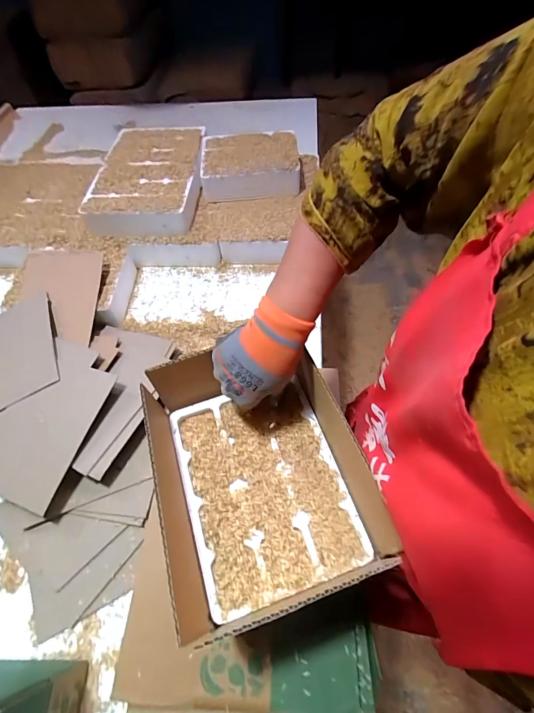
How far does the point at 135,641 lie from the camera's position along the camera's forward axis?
40.5 centimetres

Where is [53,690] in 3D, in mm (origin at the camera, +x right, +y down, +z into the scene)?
(-244, 380, 389)

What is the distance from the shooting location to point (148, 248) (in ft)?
2.75

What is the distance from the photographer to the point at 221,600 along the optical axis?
35.6 cm

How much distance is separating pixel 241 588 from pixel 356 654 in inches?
6.61

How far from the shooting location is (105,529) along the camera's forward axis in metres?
0.54

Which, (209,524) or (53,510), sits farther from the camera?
(53,510)

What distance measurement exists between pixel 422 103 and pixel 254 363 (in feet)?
0.84

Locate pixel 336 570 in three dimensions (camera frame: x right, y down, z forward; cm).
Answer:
(7.4, 22.8, 36.4)

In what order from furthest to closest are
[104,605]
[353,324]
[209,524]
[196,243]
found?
1. [353,324]
2. [196,243]
3. [104,605]
4. [209,524]

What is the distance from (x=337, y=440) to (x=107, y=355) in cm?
47.8

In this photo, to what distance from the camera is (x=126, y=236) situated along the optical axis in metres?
0.83

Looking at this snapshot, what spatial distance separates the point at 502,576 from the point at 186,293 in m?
0.78

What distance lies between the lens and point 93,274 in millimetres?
787

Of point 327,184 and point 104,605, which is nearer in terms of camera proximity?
point 327,184

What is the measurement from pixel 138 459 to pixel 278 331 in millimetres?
396

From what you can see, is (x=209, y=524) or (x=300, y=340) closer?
(x=300, y=340)

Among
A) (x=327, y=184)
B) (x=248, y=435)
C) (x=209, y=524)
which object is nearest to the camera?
(x=327, y=184)

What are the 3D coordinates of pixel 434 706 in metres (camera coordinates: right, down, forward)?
(0.463, 0.966, 0.943)

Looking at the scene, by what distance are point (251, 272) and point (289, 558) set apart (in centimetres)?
65.7

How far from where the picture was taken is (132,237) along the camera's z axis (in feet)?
2.72

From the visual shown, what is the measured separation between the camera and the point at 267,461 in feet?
1.38

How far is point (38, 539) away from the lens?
1.778ft
